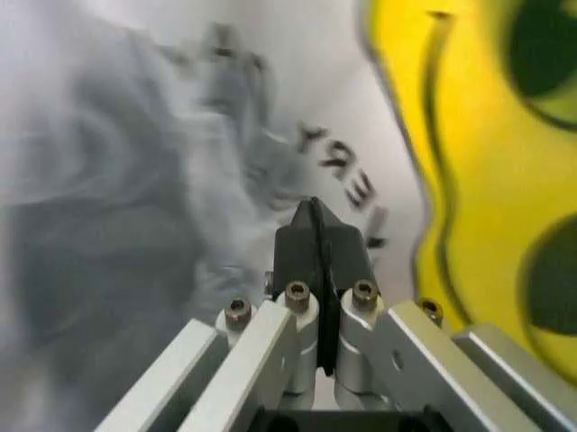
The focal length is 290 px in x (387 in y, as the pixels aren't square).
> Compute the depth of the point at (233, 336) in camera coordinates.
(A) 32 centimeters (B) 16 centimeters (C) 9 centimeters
C
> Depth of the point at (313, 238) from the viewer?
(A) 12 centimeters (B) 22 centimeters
A
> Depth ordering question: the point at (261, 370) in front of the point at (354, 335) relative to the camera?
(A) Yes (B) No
A
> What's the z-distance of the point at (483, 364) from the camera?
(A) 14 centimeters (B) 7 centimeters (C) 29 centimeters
B
